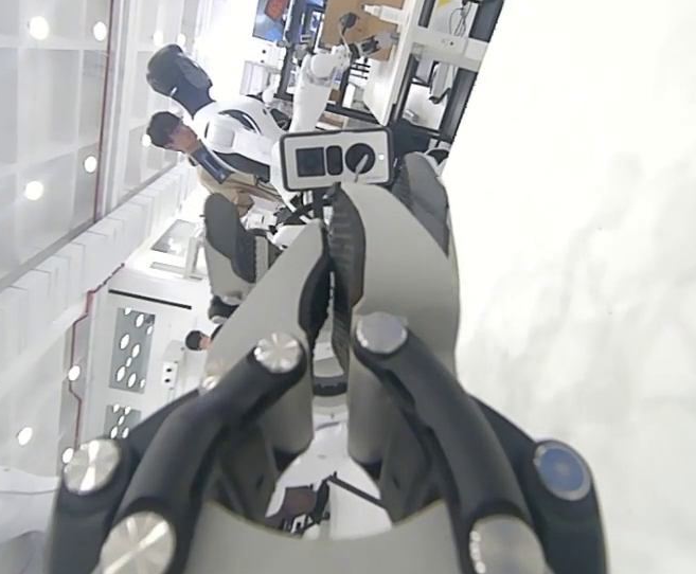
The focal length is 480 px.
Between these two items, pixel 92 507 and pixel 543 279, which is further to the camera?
pixel 543 279

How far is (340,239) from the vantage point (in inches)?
4.56

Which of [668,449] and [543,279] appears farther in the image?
[543,279]

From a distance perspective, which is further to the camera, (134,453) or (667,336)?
(667,336)

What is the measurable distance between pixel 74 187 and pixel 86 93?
101.2 centimetres

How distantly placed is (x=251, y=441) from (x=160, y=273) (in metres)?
6.019

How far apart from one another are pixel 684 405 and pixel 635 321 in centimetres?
4.8

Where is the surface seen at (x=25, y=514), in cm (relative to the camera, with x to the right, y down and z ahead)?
(-33.0, 22.5, 53.5)

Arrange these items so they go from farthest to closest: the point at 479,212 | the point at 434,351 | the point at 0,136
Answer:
the point at 0,136 → the point at 479,212 → the point at 434,351

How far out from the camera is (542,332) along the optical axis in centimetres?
33.3

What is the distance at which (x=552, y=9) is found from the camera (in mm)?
380

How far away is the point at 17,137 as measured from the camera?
13.474 feet

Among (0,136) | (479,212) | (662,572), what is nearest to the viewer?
(662,572)

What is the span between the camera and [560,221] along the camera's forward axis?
1.068 ft

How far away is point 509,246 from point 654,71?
0.178 meters

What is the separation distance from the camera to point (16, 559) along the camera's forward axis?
0.540 metres

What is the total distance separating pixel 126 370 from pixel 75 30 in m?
3.727

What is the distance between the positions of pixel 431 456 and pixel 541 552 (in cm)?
1.9

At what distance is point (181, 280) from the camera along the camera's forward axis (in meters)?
5.639

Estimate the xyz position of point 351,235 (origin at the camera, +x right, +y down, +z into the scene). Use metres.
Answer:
(0.001, -0.013, 0.113)

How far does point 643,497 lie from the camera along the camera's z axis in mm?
231

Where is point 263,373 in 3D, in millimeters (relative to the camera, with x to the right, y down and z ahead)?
(-15, 14, 87)

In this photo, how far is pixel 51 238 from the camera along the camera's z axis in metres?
4.962
